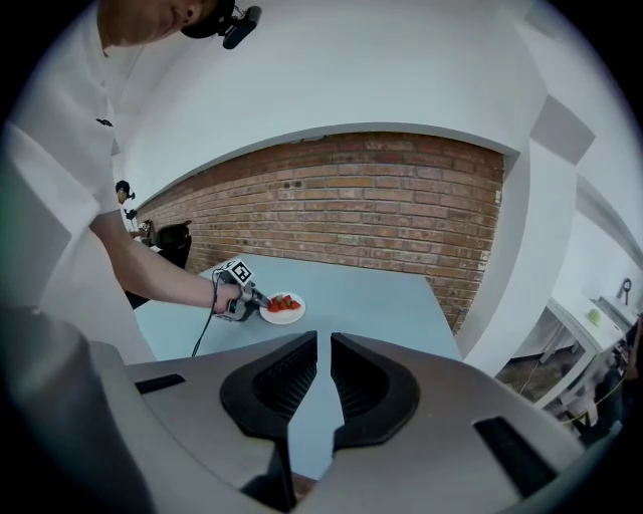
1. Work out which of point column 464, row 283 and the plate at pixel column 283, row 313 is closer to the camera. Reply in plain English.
Going with the plate at pixel column 283, row 313.
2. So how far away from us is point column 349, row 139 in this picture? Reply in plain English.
Looks like 60.9 cm.
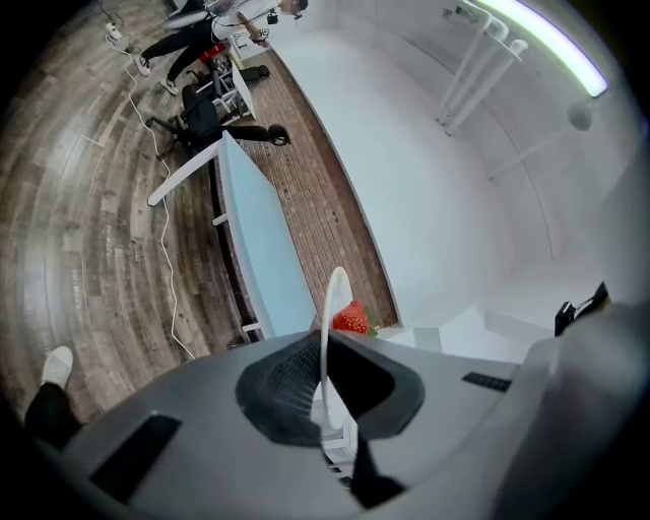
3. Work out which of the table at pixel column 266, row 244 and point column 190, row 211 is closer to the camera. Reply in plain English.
Going with the table at pixel column 266, row 244.
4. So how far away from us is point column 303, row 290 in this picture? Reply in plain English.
Looks like 111.7 cm.
